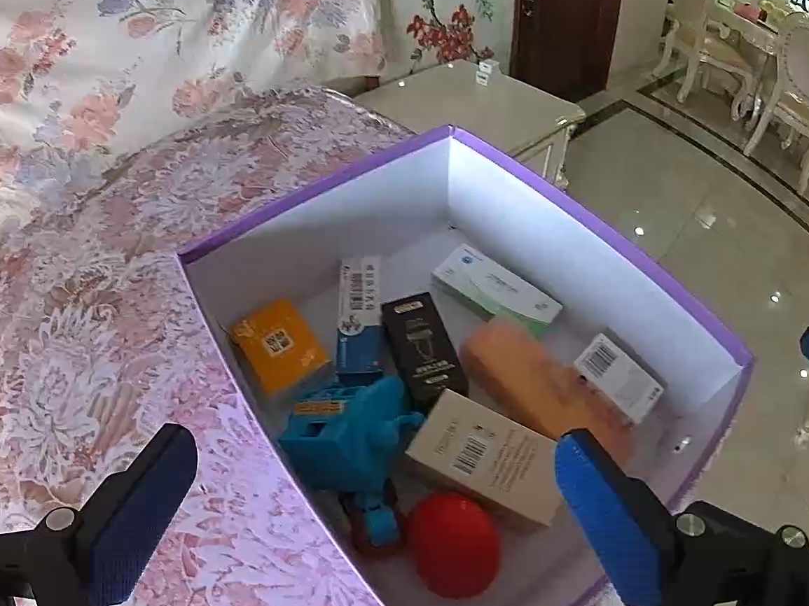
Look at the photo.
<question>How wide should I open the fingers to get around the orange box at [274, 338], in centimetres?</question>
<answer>~5.1 cm.</answer>
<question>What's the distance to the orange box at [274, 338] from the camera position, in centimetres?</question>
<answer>~31.7 cm.</answer>
